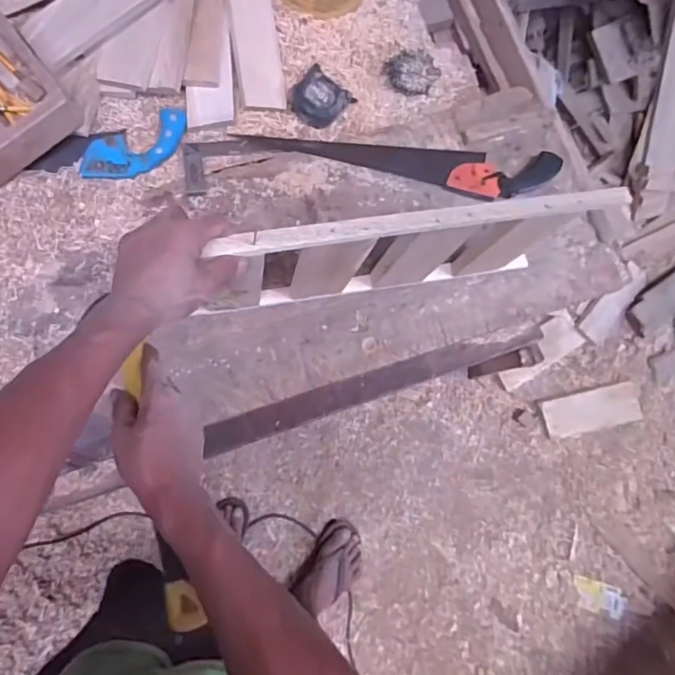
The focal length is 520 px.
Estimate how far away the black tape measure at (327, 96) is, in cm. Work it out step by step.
Edges: (295, 83), (337, 119)
Physical span ≈ 8.9 cm
Span in the image = √((337 - 295)² + (119 - 83)²) = 55 px
Depth = focal length × physical span / span in the image = 520 × 8.9 / 55 = 84.1 cm
